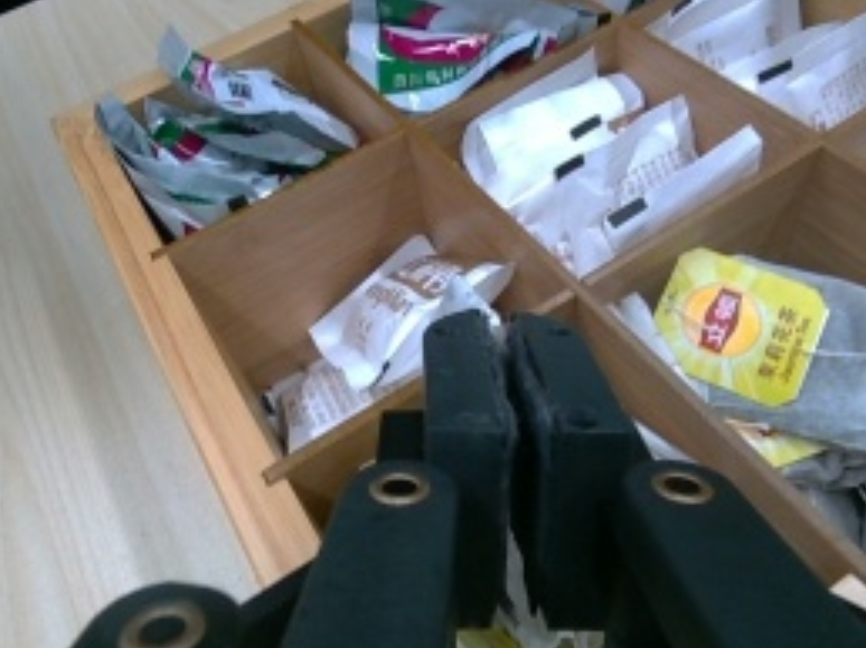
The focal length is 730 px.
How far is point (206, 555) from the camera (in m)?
0.206
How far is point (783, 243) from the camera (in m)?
0.184
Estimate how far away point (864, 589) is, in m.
0.108
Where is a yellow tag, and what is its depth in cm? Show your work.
Position in the image: (743, 317)
Edge pixels: (661, 295), (811, 355)
Span in pixels = sqrt((811 - 661)**2 + (355 - 295)**2) = 162 px
Real span ~ 3.2 cm
Depth = focal length * real span / span in pixels = 730 * 3.2 / 162 = 14.4 cm
